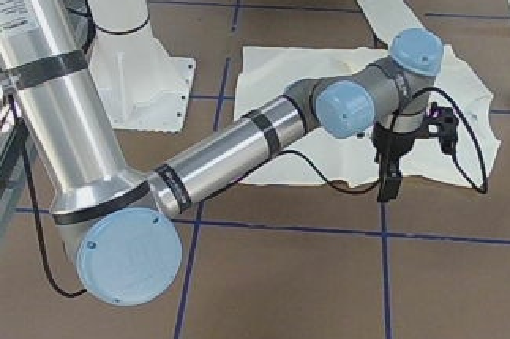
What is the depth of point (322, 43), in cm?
162.2
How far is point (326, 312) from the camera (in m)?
1.128
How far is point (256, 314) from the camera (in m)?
1.122
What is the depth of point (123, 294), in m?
0.655
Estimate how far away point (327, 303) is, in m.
1.142
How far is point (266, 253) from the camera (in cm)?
120.7
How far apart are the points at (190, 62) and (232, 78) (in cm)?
12.5
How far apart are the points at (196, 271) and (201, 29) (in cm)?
80.5
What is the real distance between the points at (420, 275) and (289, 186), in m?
0.349
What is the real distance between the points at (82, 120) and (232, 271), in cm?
60.6
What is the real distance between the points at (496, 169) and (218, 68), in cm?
75.3
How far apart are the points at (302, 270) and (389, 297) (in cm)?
18.0
